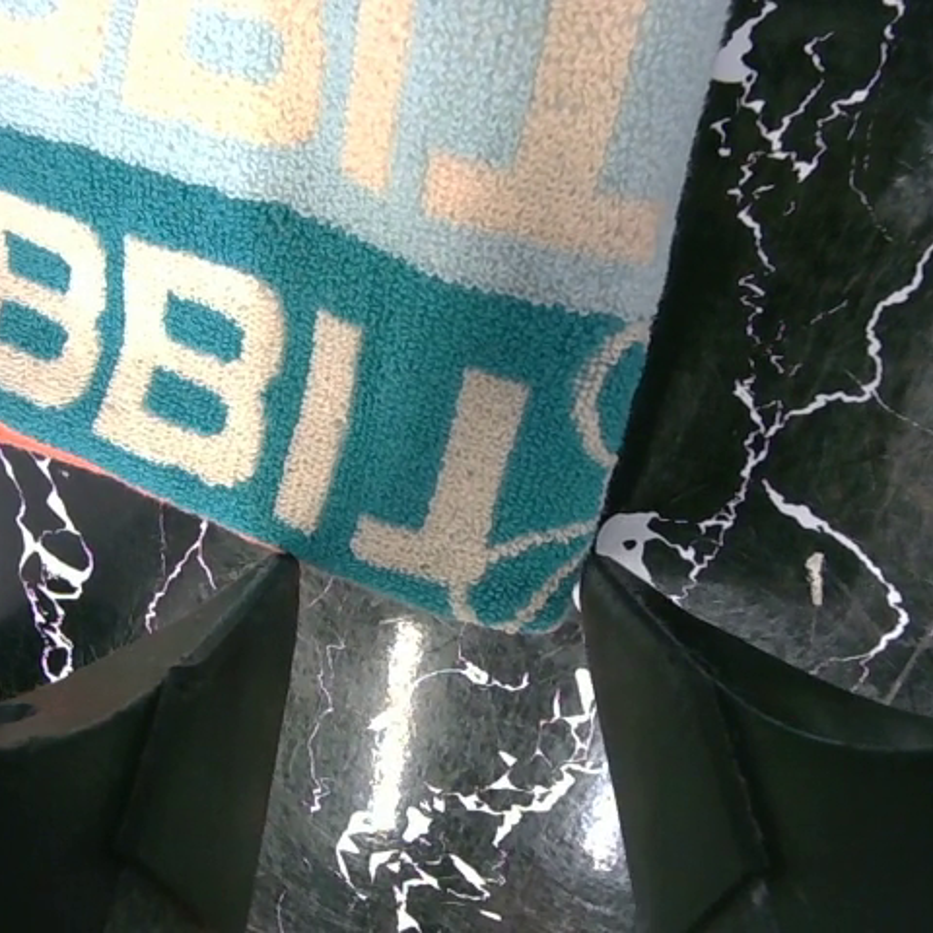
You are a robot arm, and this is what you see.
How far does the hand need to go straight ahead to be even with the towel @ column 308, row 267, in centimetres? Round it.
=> 2cm
